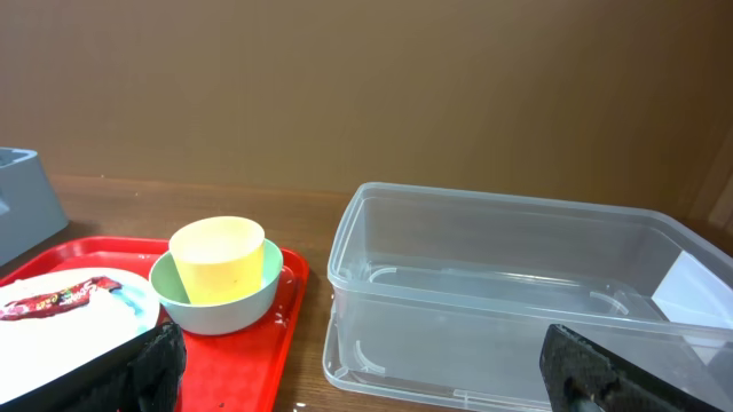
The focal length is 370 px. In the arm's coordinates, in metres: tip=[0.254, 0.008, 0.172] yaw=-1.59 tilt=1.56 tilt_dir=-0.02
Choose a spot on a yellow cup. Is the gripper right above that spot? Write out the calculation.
Yellow cup: pixel (218, 245)
Going straight down, the gripper lands: below the picture
Error right in the picture ≈ -0.121 m
Error up in the picture ≈ 0.201 m
Picture right, in the arm's axes = (cos(yaw), sin(yaw)) = (cos(-1.59), sin(-1.59)) = (-0.019, -1.000)
Picture up, in the arm's axes = (-sin(yaw), cos(yaw)) = (1.000, -0.019)
Move = error right × picture right + error up × picture up = -0.121 × (-0.019, -1.000) + 0.201 × (1.000, -0.019) = (0.203, 0.117) m
New position = tip + move = (0.254, 0.008) + (0.203, 0.117) = (0.457, 0.125) m
Distance to move = √(0.203² + 0.117²) = 0.234 m
Lined up (within 0.02 m)? 0.234 ≥ 0.02, so no
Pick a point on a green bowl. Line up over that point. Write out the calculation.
Green bowl: pixel (222, 318)
Going straight down, the gripper lands: below the picture
Error right in the picture ≈ -0.110 m
Error up in the picture ≈ 0.167 m
Picture right, in the arm's axes = (cos(yaw), sin(yaw)) = (cos(-1.59), sin(-1.59)) = (-0.019, -1.000)
Picture up, in the arm's axes = (-sin(yaw), cos(yaw)) = (1.000, -0.019)
Move = error right × picture right + error up × picture up = -0.110 × (-0.019, -1.000) + 0.167 × (1.000, -0.019) = (0.169, 0.107) m
New position = tip + move = (0.254, 0.008) + (0.169, 0.107) = (0.423, 0.115) m
Distance to move = √(0.169² + 0.107²) = 0.200 m
Lined up already (within 0.02 m)? 0.200 ≥ 0.02, so no
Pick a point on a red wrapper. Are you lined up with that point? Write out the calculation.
Red wrapper: pixel (44, 304)
Going straight down, the gripper lands: below the picture
Error right in the picture ≈ -0.268 m
Error up in the picture ≈ 0.177 m
Picture right, in the arm's axes = (cos(yaw), sin(yaw)) = (cos(-1.59), sin(-1.59)) = (-0.019, -1.000)
Picture up, in the arm's axes = (-sin(yaw), cos(yaw)) = (1.000, -0.019)
Move = error right × picture right + error up × picture up = -0.268 × (-0.019, -1.000) + 0.177 × (1.000, -0.019) = (0.182, 0.265) m
New position = tip + move = (0.254, 0.008) + (0.182, 0.265) = (0.436, 0.273) m
Distance to move = √(0.182² + 0.265²) = 0.321 m
Lined up (within 0.02 m)? 0.321 ≥ 0.02, so no
